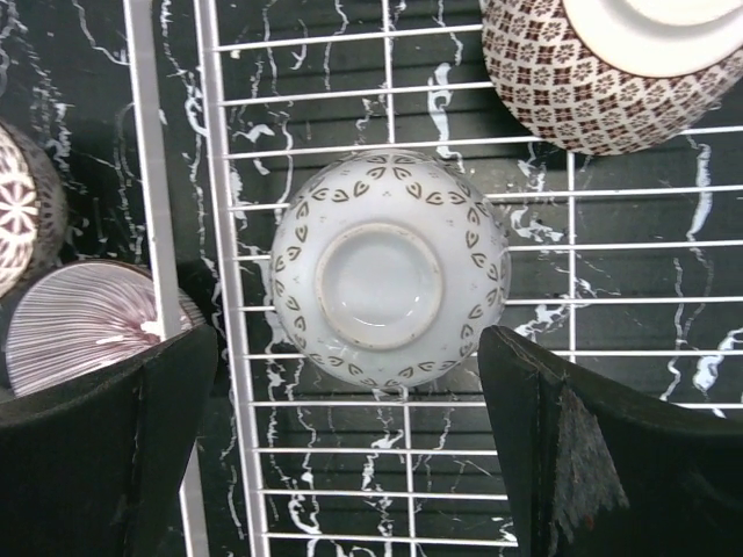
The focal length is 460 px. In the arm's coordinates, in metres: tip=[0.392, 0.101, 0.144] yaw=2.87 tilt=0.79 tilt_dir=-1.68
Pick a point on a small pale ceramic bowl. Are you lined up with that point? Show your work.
Small pale ceramic bowl: pixel (389, 269)
Spot straight below the gripper: (360, 319)
Offset right in the picture ≈ 0.011 m
Offset up in the picture ≈ 0.020 m
Picture right, in the arm's axes = (cos(yaw), sin(yaw)) = (cos(2.87), sin(2.87)) = (-0.963, 0.268)
Picture up, in the arm's axes = (-sin(yaw), cos(yaw)) = (-0.268, -0.963)
Move = offset right · picture right + offset up · picture up = 0.011 · (-0.963, 0.268) + 0.020 · (-0.268, -0.963) = (-0.016, -0.016) m
New position = tip + move = (0.392, 0.101) + (-0.016, -0.016) = (0.376, 0.085) m
Length of the move = √((-0.016)² + (-0.016)²) = 0.023 m
Lined up (within 0.02 m)? 0.023 ≥ 0.02, so no
